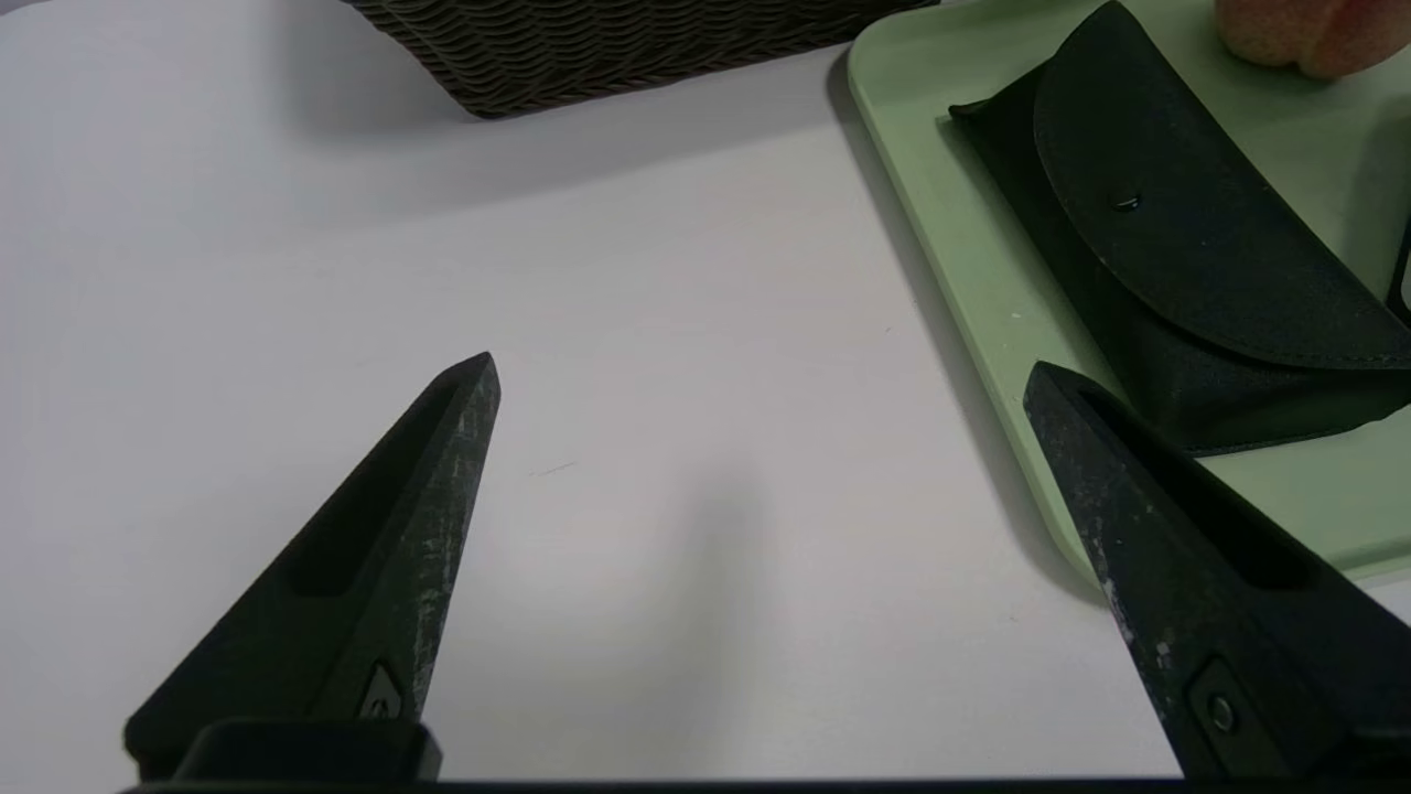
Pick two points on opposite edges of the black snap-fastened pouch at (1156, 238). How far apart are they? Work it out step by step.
Actual size ≈ 16.3 cm
Edge pixels: (1017, 81), (1329, 434)
Size in the image = √((1329 − 1017)² + (434 − 81)²) = 471 px
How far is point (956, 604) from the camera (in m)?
0.21
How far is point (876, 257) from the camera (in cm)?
27.4
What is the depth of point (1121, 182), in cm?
23.9
